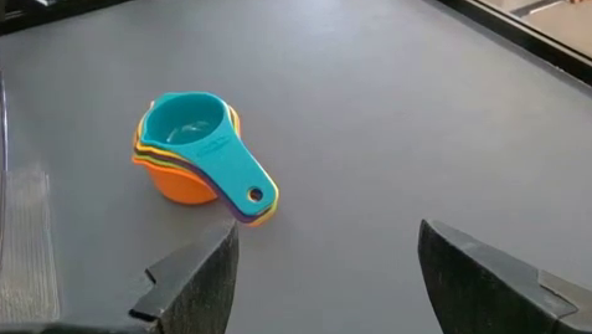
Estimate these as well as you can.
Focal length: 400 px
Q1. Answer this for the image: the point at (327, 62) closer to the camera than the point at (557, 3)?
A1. Yes.

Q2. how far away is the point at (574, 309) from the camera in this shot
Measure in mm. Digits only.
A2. 60

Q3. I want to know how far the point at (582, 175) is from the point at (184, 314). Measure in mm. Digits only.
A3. 369

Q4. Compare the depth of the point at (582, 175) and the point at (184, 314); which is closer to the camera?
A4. point at (184, 314)

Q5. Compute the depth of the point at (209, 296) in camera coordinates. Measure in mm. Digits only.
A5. 80

